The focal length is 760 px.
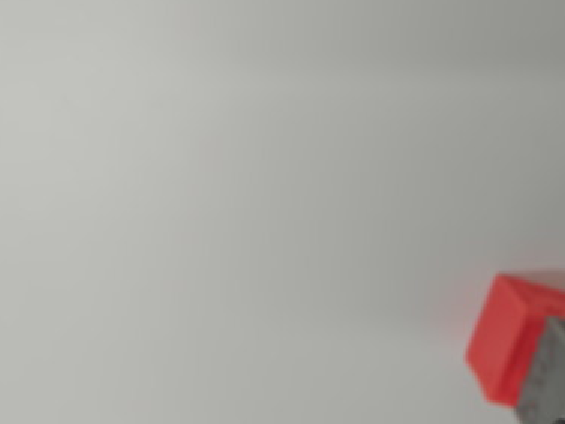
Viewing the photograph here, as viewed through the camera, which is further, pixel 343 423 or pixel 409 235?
pixel 343 423

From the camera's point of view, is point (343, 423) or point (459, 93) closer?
point (459, 93)

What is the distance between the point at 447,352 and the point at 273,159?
15.3cm

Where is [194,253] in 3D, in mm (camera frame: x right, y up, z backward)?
(-51, -24, -434)

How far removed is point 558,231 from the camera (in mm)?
428

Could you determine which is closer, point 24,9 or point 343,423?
point 24,9

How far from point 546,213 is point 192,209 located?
0.196 meters

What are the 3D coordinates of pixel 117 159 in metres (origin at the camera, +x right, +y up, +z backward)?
(-0.092, 0.029, -0.422)

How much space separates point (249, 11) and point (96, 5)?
3.18 inches

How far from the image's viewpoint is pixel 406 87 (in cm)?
41.1

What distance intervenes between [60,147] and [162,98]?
0.210 feet

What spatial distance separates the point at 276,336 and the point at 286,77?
0.150m

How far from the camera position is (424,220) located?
428mm

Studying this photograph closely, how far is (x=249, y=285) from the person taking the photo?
17.25 inches

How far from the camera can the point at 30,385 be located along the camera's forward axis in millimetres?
455

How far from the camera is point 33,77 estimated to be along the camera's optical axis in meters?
0.412

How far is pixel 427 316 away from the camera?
0.441 meters

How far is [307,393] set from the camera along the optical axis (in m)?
0.454

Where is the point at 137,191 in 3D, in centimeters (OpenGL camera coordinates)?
(-8.2, 1.2, -42.6)

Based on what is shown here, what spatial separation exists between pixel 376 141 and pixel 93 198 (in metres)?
0.162

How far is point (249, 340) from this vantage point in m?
0.446
